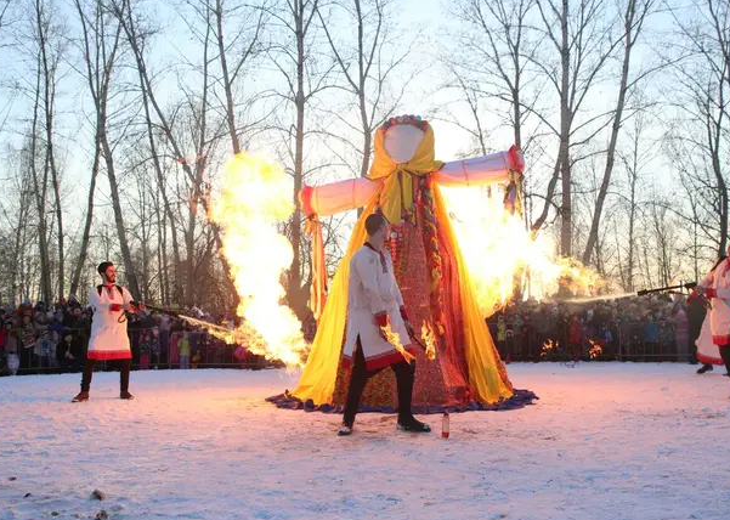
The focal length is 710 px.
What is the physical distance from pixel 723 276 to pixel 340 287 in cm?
480

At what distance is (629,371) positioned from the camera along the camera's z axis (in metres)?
14.0

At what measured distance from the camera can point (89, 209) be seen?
23621mm

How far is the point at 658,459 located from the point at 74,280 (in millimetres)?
22765

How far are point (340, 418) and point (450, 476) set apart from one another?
9.52 ft

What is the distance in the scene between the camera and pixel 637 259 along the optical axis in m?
47.5

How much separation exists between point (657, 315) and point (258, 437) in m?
14.5

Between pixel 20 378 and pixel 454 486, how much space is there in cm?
1242

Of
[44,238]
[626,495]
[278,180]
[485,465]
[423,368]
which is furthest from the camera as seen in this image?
[44,238]

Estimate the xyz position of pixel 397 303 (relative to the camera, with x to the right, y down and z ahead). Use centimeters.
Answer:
(31, 41, 671)

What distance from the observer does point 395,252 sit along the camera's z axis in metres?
8.29

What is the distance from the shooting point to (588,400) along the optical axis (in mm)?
8742

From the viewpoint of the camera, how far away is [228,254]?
10.7m

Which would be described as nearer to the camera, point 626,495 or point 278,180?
point 626,495

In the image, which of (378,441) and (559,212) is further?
(559,212)

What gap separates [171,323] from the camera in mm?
18560

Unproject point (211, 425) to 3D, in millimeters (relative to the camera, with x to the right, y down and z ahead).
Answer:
(-1510, 1638, 7038)

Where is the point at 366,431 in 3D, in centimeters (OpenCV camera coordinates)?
(1, 158, 650)

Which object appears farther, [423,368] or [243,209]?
[243,209]

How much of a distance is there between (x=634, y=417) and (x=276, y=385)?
6.77 metres

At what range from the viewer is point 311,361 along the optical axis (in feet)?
29.2

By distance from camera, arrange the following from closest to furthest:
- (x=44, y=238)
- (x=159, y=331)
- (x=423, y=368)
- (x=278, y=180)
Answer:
(x=423, y=368)
(x=278, y=180)
(x=159, y=331)
(x=44, y=238)

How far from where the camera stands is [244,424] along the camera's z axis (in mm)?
7083
